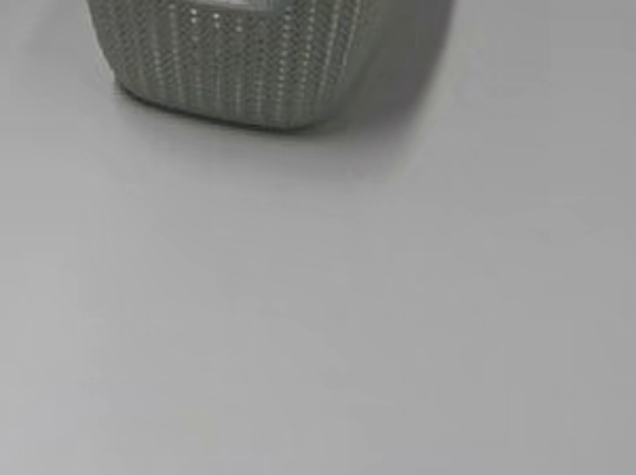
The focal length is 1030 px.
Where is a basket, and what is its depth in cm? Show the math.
Pixel: (267, 55)
Edges: (94, 21), (383, 21)
Span in pixels = 383 - 94 = 289 px
Actual span ≈ 13.6 cm
Depth = focal length * actual span / span in pixels = 1030 * 13.6 / 289 = 48.5 cm
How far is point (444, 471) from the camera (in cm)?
39.2
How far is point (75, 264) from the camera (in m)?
0.456
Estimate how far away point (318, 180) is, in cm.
49.2
